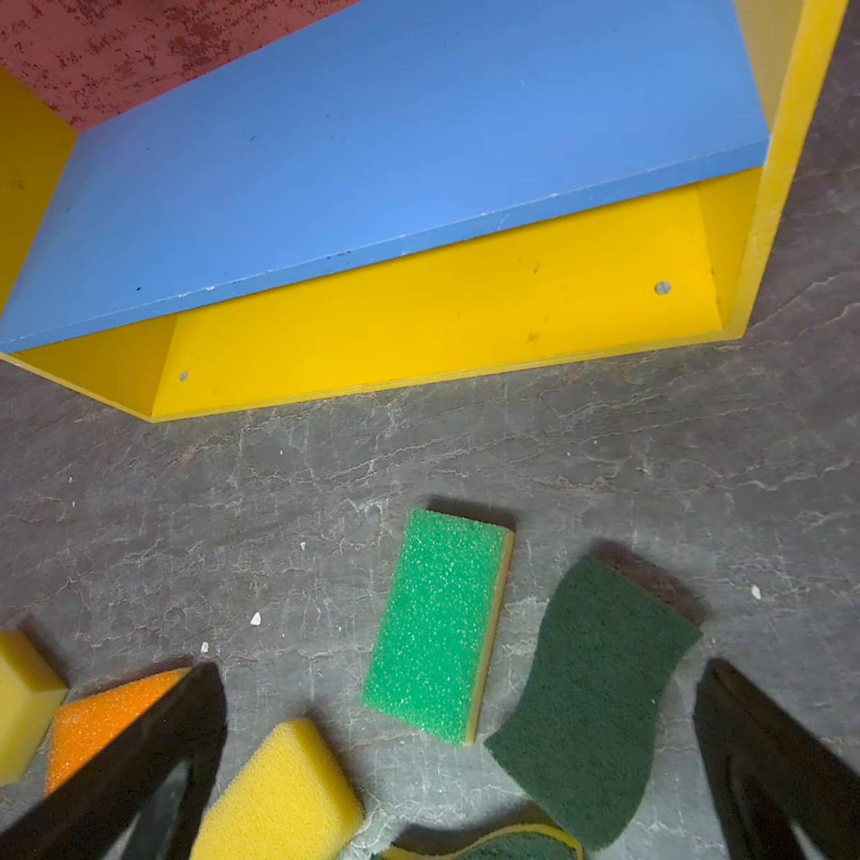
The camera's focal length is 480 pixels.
If this photo were flipped vertically, would the orange-topped sponge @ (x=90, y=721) appear on the right or left side of the gripper?
[A] left [B] right
A
To extend this photo's scene beyond the orange-topped sponge, continuing away from the gripper, should I add canvas on the left or right edge?
[A] left [B] right
A
